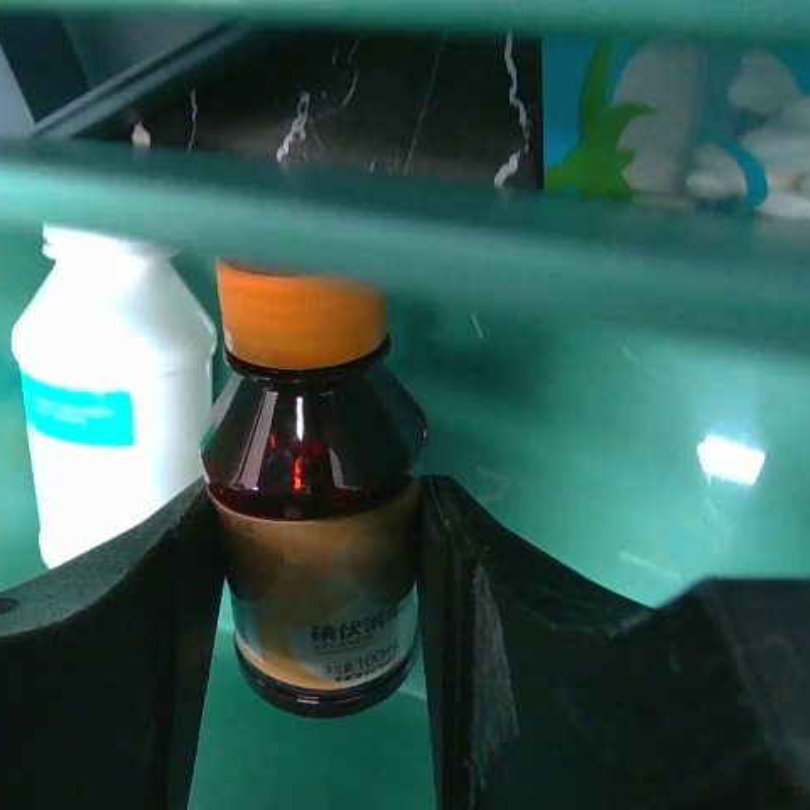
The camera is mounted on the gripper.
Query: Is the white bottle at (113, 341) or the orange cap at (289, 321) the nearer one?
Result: the orange cap
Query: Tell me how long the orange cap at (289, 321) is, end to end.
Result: 27 millimetres
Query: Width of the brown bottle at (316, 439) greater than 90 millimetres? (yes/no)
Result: no
